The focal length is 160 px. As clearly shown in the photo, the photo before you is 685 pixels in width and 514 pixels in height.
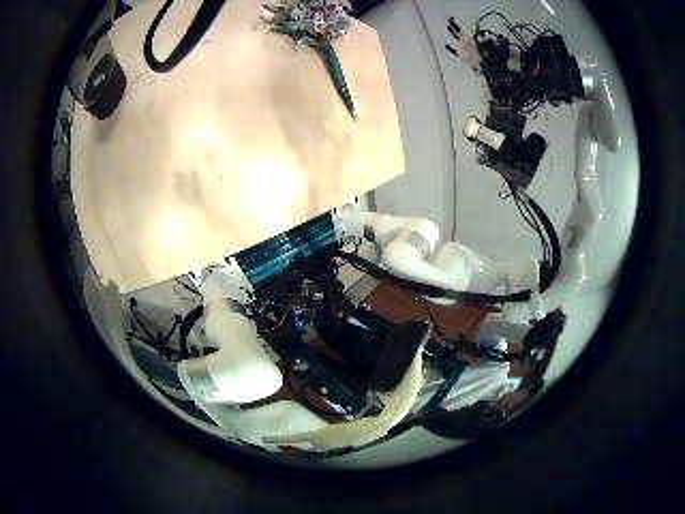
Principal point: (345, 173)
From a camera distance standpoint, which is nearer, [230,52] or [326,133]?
[230,52]

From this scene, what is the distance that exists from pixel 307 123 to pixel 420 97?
0.952 meters

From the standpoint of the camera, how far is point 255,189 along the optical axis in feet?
1.117

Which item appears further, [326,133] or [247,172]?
[326,133]

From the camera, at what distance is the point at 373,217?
0.479 m

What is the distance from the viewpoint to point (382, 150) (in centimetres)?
65.2

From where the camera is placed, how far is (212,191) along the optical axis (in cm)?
27.8

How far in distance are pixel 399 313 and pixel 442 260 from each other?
1427 millimetres

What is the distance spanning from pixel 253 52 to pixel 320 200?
439 mm

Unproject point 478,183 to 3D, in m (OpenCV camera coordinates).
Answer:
(0.881, 0.060, 0.875)

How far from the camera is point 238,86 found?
30.1cm

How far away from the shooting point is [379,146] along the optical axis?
642 mm

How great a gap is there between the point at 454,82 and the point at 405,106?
1.293 feet

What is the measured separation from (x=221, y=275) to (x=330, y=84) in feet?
2.024

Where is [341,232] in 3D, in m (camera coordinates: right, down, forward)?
(-0.012, 0.206, 0.553)

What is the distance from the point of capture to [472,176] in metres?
0.900

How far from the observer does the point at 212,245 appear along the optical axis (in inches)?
10.64

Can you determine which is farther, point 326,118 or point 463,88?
point 463,88

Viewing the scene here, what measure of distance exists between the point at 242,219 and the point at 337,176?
28.7 cm

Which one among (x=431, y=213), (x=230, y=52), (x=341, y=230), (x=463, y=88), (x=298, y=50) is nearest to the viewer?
(x=230, y=52)

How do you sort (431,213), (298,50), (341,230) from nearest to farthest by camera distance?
1. (298,50)
2. (341,230)
3. (431,213)

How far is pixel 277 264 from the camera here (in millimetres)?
417

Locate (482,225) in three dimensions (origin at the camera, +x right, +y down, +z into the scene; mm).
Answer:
(981, 370, 895)
